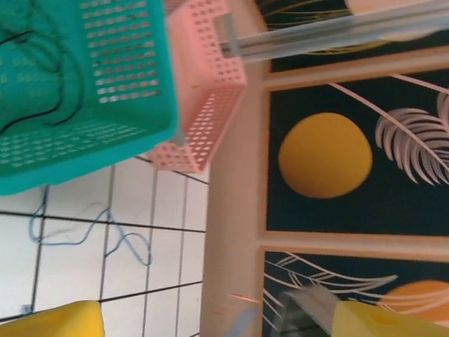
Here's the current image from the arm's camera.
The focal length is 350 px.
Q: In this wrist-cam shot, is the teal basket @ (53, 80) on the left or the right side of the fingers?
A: left
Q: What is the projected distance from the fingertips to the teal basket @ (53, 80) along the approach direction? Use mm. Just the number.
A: 318
